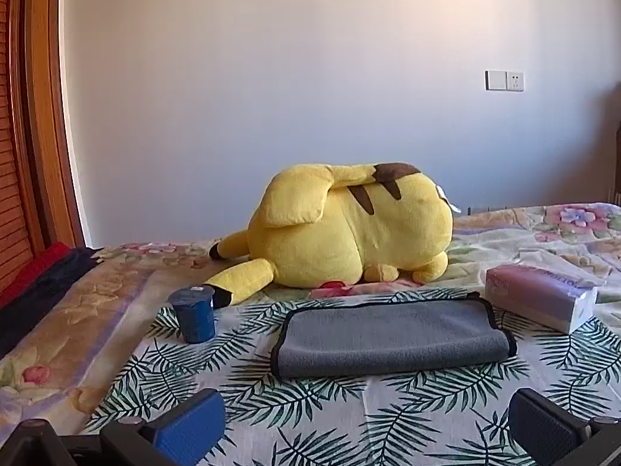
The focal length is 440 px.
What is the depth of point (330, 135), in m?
1.702
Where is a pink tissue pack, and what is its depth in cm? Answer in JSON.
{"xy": [558, 301], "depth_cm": 56.5}
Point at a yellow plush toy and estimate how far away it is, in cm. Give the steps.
Pixel: (324, 224)
Opposite edges: (320, 164), (332, 280)
Apparent size = √((332 − 320)² + (280 − 164)²) = 117 px
Real size ≈ 21.4 cm
Distance from the camera = focal length × real size ÷ apparent size = 440 × 21.4 ÷ 117 = 80.5 cm
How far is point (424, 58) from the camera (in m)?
1.601
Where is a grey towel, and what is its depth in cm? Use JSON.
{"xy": [370, 338], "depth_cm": 56.4}
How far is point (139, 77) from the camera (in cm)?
150.7
